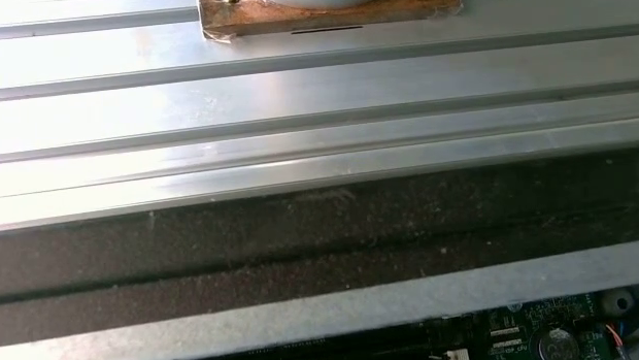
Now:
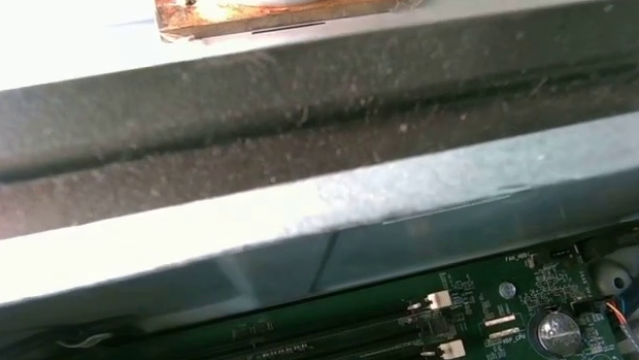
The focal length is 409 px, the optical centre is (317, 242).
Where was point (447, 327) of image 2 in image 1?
[455, 335]
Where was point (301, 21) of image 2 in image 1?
[339, 24]
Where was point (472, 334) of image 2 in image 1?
[477, 342]
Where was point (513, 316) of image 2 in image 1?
[518, 328]
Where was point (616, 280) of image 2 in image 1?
[620, 300]
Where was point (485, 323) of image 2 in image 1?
[491, 333]
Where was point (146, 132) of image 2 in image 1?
[262, 249]
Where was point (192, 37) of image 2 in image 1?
[233, 35]
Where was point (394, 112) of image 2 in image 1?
[438, 238]
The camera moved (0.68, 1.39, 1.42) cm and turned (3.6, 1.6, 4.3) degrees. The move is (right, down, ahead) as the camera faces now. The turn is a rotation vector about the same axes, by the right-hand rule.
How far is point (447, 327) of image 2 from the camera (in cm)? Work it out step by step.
In image 1: (455, 335)
Lens distortion: small
With the camera's turn undone = (455, 335) rotated by (-3.6, -1.6, -4.3) degrees = (452, 351)
Disparity in y = 351 - 327 = 24 px
Pixels from centre = 351 - 242 = 109 px
Depth = (focal length · move down - pixels from centre · move ahead) / disparity = (409 · 1.39 - 109 · 1.42) / 24 = (568.51 - 154.78) / 24 = 413.73 / 24 = 17.2 cm
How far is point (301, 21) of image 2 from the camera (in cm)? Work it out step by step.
In image 1: (339, 24)
Lens distortion: small
With the camera's turn undone = (339, 24) rotated by (-3.6, -1.6, -4.3) degrees = (312, 55)
Disparity in y = 55 - 21 = 34 px
Pixels from centre = 55 - 242 = -187 px
Depth = (focal length · move down - pixels from centre · move ahead) / disparity = (409 · 1.39 - (-187) · 1.42) / 34 = (568.51 - (-265.54)) / 34 = 834.05 / 34 = 24.5 cm
